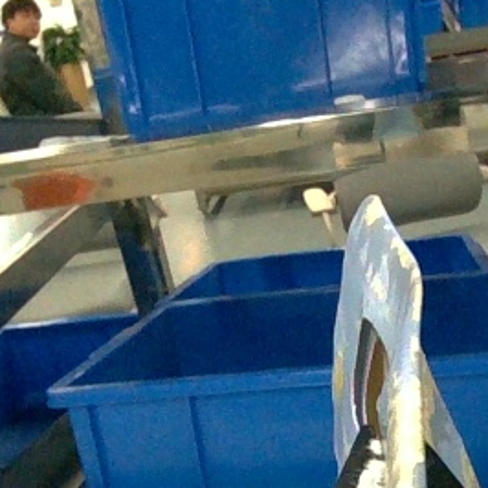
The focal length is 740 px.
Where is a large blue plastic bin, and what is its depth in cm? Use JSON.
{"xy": [233, 35], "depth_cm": 75.8}
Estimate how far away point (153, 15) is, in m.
0.763
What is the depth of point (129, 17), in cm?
76.9
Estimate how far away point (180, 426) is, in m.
0.680
